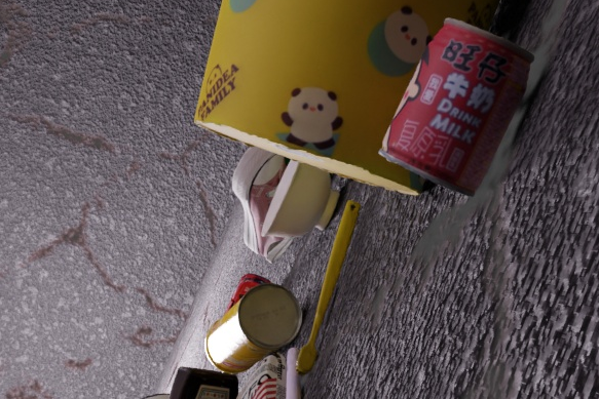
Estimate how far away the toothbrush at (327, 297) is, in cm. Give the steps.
Edge pixels: (353, 200), (302, 373)
Physical size across the view ~ 16.9 cm
Apparent size = sqrt((353 - 302)**2 + (373 - 200)**2) = 180 px
Focal length ~ 940 px
Distance = focal length * physical size / apparent size = 940 * 16.9 / 180 = 88.3 cm
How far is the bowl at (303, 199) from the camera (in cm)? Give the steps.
Edge pixels: (311, 166), (285, 237)
Physical size across the view ~ 8.9 cm
Apparent size = sqrt((311 - 285)**2 + (237 - 166)**2) = 76 px
Distance = focal length * physical size / apparent size = 940 * 8.9 / 76 = 110.1 cm
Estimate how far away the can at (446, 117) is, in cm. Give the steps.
Edge pixels: (494, 34), (425, 178)
Physical size across the view ~ 9.9 cm
Apparent size = sqrt((494 - 425)**2 + (178 - 34)**2) = 160 px
Distance = focal length * physical size / apparent size = 940 * 9.9 / 160 = 58.2 cm
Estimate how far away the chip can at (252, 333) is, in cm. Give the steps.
Edge pixels: (215, 367), (293, 294)
Physical size across the view ~ 12.1 cm
Apparent size = sqrt((293 - 215)**2 + (367 - 294)**2) = 107 px
Distance = focal length * physical size / apparent size = 940 * 12.1 / 107 = 106.3 cm
